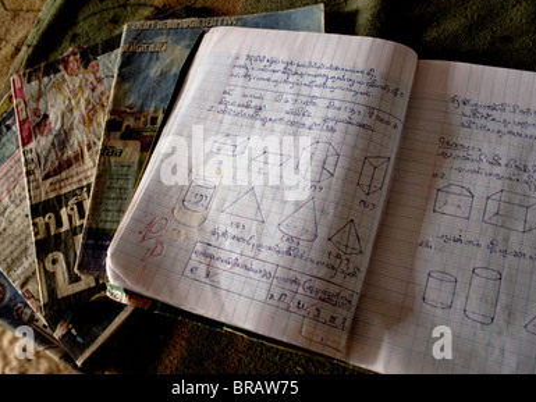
Ignore everything else; how wide is the notebook page at (269, 184)? Report lengths in cm. Tell me briefly.
Answer:
Somewhere near 13.6 centimetres.
how far is the magazine with colorful cover at (67, 185) from the notebook page at (269, 184) in real life
Report lengths in cm. Tell me briefly.
Answer:
Best guess: 16.2 centimetres.
The magazine with colorful cover at (67, 185) — how long is it? Report lengths in cm. Tell me briefly.
Answer:
About 22.8 centimetres, I think.
